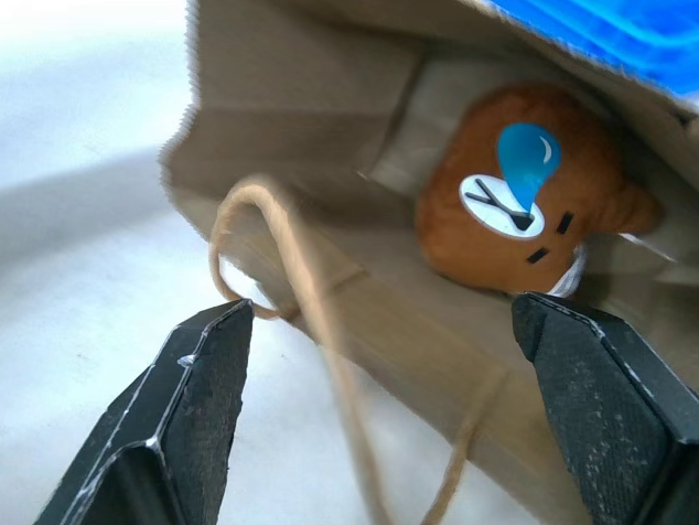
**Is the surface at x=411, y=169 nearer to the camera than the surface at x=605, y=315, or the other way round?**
the surface at x=605, y=315

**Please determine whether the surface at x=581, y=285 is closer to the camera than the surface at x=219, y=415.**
no

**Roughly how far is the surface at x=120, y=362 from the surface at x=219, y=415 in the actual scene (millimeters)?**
~145 mm

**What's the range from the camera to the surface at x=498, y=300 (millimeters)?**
~180 mm

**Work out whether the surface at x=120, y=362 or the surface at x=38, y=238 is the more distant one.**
the surface at x=38, y=238

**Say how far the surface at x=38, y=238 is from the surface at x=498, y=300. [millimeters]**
~239 mm

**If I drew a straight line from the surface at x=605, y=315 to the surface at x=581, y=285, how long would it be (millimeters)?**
~132 mm

